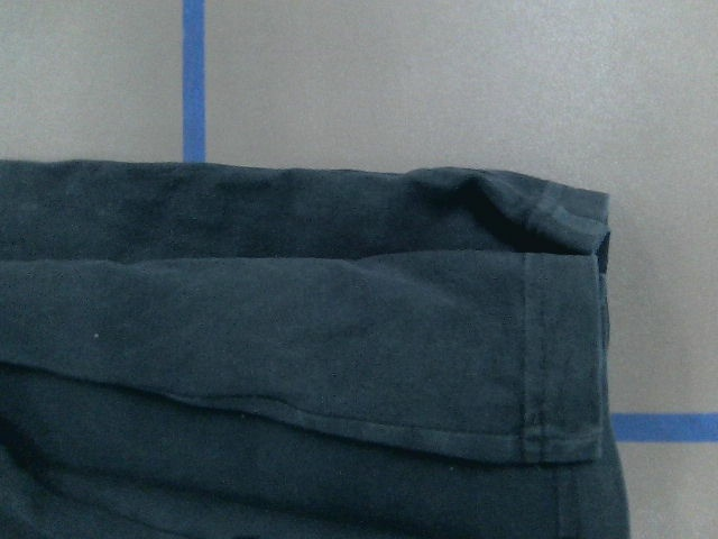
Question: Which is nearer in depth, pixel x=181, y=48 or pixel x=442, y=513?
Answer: pixel x=442, y=513

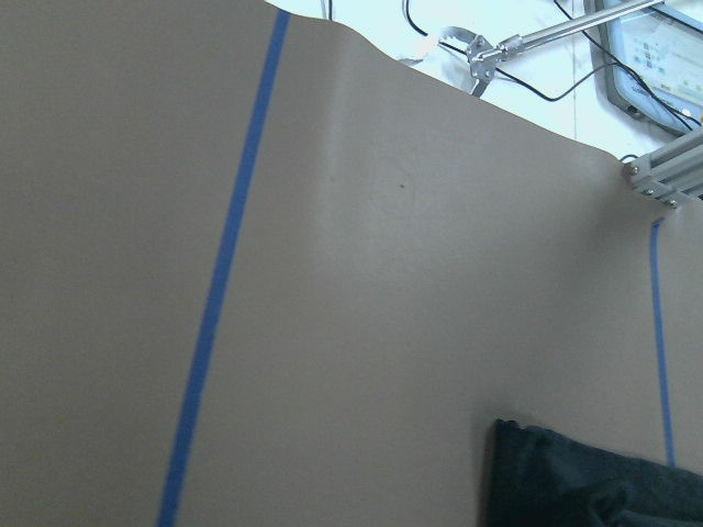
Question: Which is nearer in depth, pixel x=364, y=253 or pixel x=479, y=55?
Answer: pixel x=364, y=253

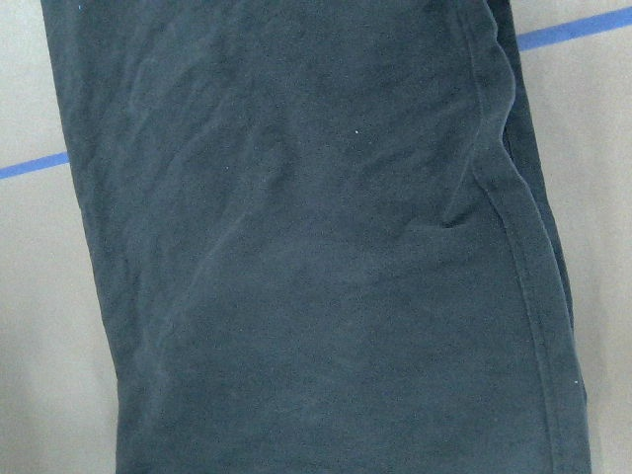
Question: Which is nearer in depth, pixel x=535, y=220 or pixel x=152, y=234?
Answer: pixel x=535, y=220

